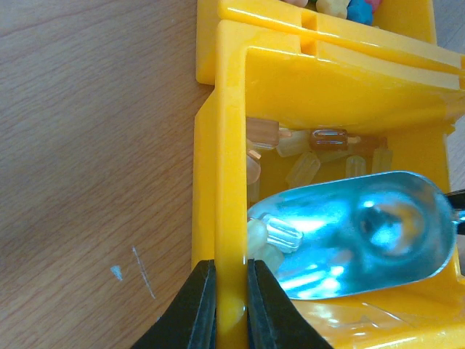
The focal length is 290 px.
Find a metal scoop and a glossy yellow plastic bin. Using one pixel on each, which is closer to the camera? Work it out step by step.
Metal scoop: at (375, 232), depth ≈ 15.6 cm
Glossy yellow plastic bin: at (298, 81), depth ≈ 12.8 cm
Comparison: 12.8 < 15.6
Closer to the camera: glossy yellow plastic bin
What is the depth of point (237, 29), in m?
0.100
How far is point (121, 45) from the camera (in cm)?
15.9
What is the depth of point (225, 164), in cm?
9.2
